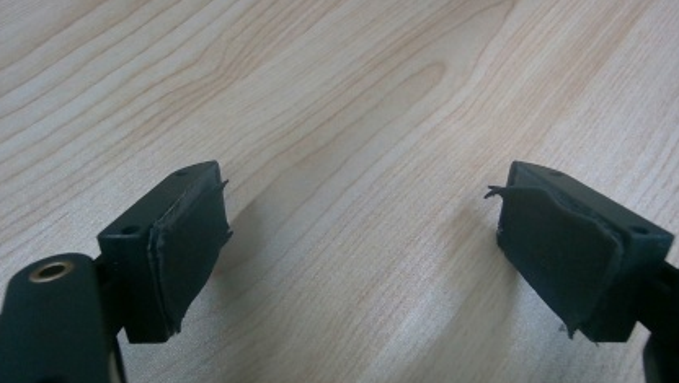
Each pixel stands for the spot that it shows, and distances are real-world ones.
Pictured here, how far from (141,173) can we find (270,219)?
0.04 meters

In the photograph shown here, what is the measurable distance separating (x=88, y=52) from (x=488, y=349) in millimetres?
165

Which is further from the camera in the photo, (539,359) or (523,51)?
(523,51)

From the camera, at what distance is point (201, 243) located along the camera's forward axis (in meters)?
0.08

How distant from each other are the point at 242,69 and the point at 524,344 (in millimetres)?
123

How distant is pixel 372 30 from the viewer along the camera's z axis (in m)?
0.14

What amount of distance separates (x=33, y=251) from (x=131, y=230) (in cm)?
6.4

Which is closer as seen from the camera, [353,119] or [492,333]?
[492,333]

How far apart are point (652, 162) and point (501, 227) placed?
0.06 meters

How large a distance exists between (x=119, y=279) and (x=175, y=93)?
80 millimetres

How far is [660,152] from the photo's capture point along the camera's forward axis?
0.376 ft

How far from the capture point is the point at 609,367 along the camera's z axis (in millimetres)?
90

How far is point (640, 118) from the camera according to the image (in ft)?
0.39

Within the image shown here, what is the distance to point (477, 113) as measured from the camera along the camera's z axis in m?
0.12

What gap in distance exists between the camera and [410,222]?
0.10m

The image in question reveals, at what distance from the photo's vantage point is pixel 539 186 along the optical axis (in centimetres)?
7.6

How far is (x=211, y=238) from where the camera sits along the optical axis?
0.08 meters

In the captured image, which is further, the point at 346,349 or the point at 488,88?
the point at 488,88

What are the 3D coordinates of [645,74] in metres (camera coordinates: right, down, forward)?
(0.111, -0.042, 0.128)

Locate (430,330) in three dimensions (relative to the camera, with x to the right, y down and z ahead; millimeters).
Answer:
(24, 37, 93)

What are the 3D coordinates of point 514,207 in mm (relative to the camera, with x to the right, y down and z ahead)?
(41, 4, 83)
